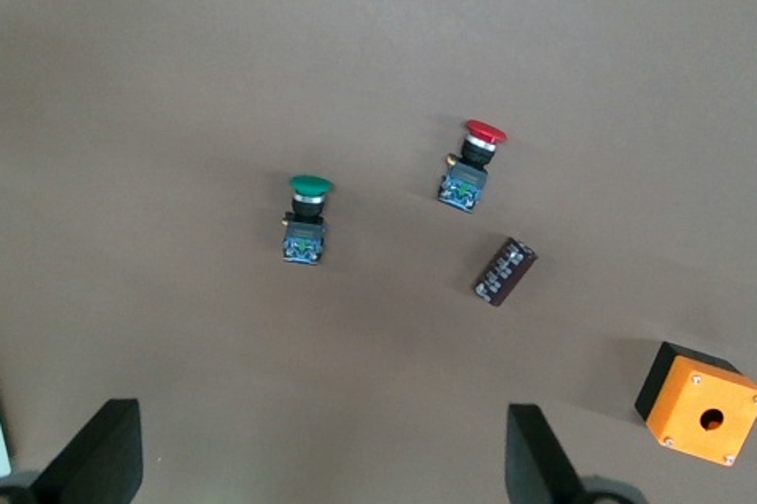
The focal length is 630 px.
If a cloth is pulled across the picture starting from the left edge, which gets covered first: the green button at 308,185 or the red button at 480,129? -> the green button
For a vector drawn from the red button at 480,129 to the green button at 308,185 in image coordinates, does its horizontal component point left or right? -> left
